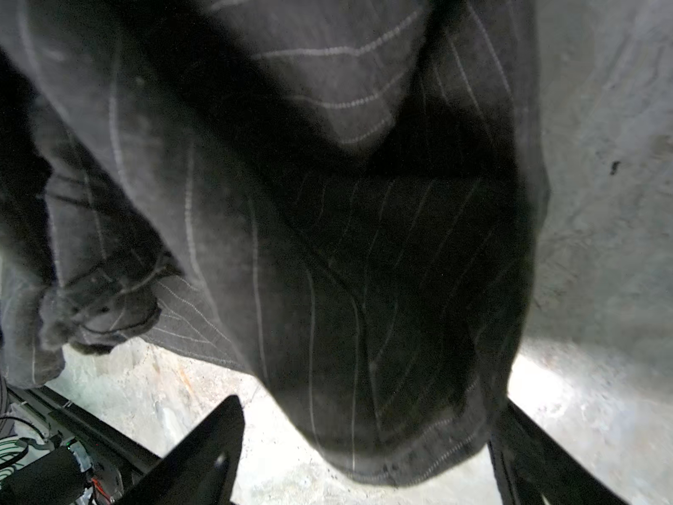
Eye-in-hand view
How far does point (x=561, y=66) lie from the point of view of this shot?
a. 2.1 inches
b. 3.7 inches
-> b
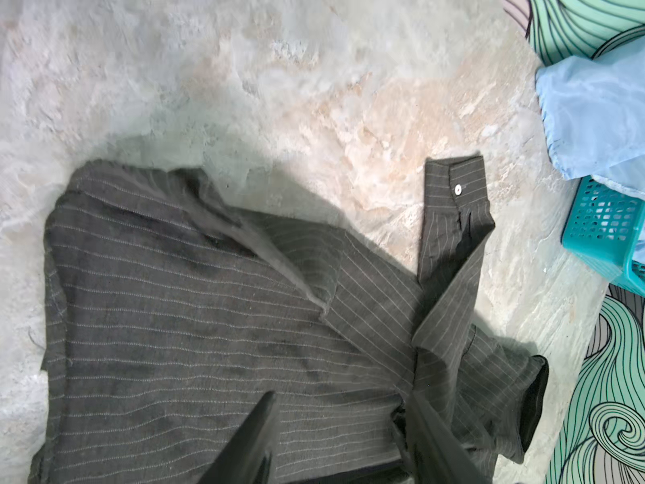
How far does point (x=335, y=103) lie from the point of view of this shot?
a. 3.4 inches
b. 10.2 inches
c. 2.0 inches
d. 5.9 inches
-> b
